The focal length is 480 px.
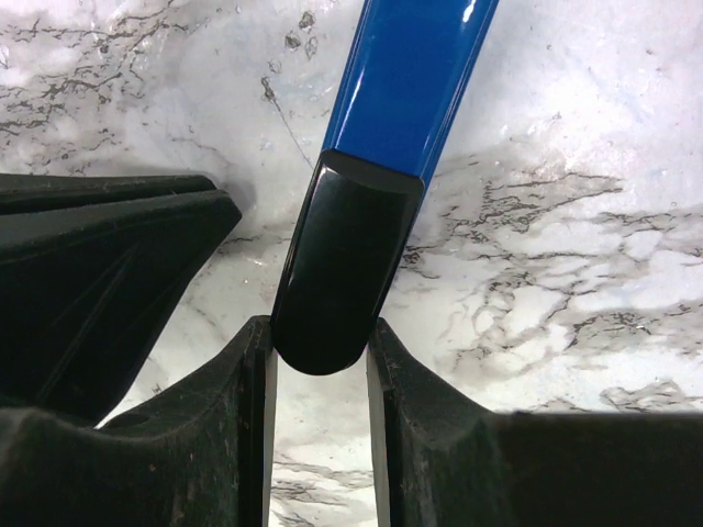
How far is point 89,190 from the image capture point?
0.433ft

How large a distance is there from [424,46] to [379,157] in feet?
0.086

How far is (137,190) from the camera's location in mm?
141

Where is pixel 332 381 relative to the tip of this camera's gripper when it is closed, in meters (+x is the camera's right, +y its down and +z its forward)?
(0.001, 0.029, 0.049)

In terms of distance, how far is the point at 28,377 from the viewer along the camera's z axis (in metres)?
0.112

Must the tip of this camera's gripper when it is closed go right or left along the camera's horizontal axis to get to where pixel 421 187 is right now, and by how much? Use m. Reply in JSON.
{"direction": "right", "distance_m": 0.025}

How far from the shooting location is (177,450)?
6.4cm

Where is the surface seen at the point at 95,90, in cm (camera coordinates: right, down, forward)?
(-8.8, -5.9, 16.0)

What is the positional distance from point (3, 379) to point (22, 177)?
0.183 feet

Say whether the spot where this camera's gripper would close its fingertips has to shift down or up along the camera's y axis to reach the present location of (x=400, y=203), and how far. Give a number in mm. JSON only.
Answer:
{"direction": "up", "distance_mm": 33}

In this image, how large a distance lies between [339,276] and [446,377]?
88 mm

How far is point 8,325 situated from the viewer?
4.18 inches

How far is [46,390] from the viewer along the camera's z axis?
11.6cm

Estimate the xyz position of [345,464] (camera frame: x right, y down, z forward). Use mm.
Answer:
(-3, 93, 219)

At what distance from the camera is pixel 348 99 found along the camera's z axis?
0.370 feet

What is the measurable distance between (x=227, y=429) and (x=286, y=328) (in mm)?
43

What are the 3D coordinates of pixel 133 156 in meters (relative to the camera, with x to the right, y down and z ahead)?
(-0.078, -0.038, 0.168)

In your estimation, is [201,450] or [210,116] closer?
[201,450]

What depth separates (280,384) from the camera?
0.670ft

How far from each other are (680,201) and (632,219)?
0.013 meters

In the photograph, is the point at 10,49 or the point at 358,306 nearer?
the point at 358,306

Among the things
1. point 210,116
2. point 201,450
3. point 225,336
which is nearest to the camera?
point 201,450

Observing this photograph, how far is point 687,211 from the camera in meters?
0.143

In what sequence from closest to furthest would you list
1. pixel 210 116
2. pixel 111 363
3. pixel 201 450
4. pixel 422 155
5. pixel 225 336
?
1. pixel 201 450
2. pixel 422 155
3. pixel 111 363
4. pixel 210 116
5. pixel 225 336

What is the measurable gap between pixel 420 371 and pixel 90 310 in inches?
3.42

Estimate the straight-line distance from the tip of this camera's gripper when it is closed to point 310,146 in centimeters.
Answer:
5.8
